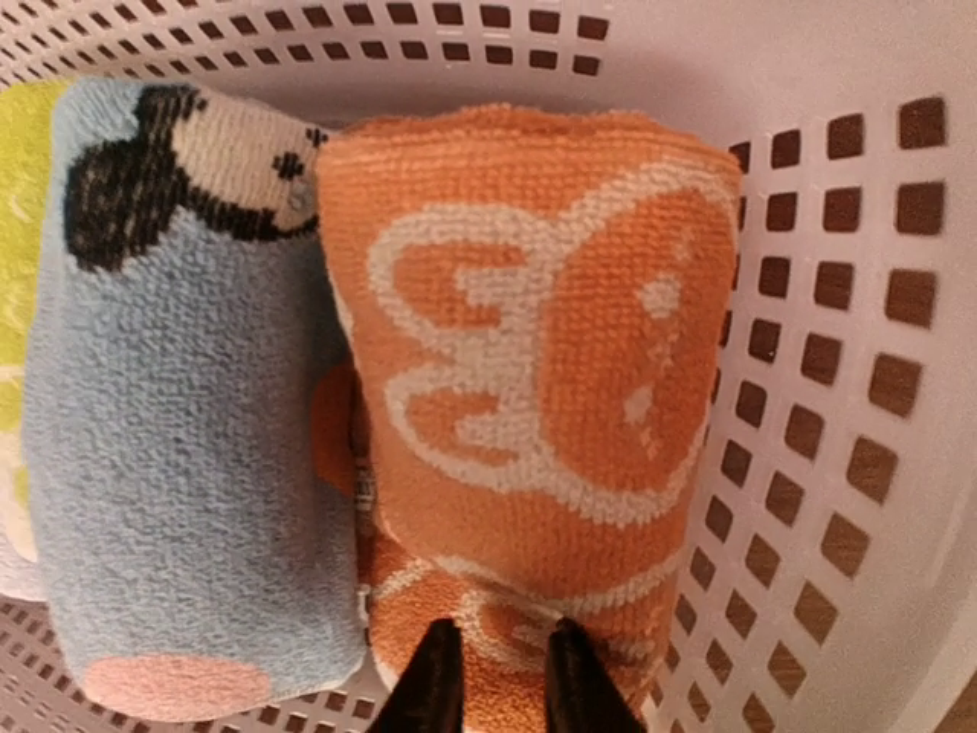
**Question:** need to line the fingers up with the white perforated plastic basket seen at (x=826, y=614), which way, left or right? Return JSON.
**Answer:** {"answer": "right"}

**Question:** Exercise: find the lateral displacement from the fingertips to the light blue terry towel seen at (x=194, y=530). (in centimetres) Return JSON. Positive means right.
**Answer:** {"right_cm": -5.4}

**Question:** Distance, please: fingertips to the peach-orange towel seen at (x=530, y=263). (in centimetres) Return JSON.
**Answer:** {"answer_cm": 7.3}

